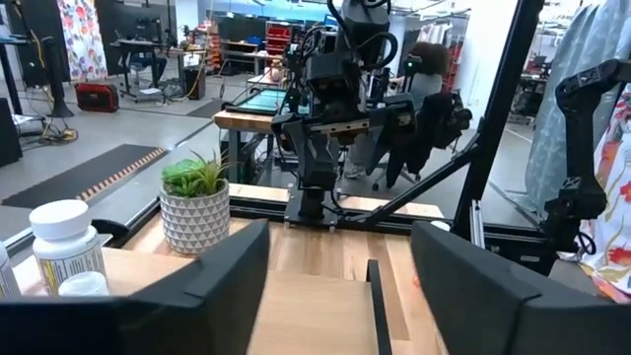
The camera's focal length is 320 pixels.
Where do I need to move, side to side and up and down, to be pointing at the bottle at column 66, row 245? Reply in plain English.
You point straight at the bottle at column 66, row 245 after moving 24.4 cm to the left and 10.1 cm down.
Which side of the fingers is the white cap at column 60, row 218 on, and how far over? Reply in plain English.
Lining my fingers up with the white cap at column 60, row 218 takes a sideways move of 24.5 cm to the left.
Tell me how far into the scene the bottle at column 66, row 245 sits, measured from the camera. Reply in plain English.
The camera depth at the bottle at column 66, row 245 is 29.3 cm.
